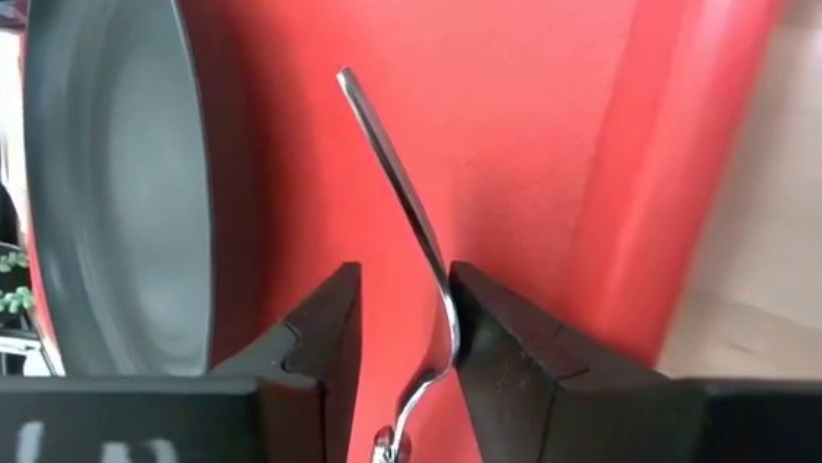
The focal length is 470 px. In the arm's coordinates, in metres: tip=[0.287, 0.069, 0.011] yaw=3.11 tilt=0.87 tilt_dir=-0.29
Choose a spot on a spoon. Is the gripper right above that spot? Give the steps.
Spoon: pixel (437, 362)
Where the gripper would land: (443, 273)
Error right in the image: about -0.001 m
Error up in the image: about -0.024 m
Image right, in the arm's axes = (cos(yaw), sin(yaw)) = (cos(3.11), sin(3.11)) = (-1.000, 0.032)
Image up, in the arm's axes = (-sin(yaw), cos(yaw)) = (-0.032, -1.000)
Move = error right * image right + error up * image up = -0.001 * (-1.000, 0.032) + (-0.024) * (-0.032, -1.000) = (0.002, 0.024) m
Goal = tip + move = (0.287, 0.069) + (0.002, 0.024) = (0.289, 0.093) m
Length of the move = sqrt(0.002^2 + 0.024^2) = 0.024 m
Lined up (within 0.02 m)? 0.024 >= 0.02, so no
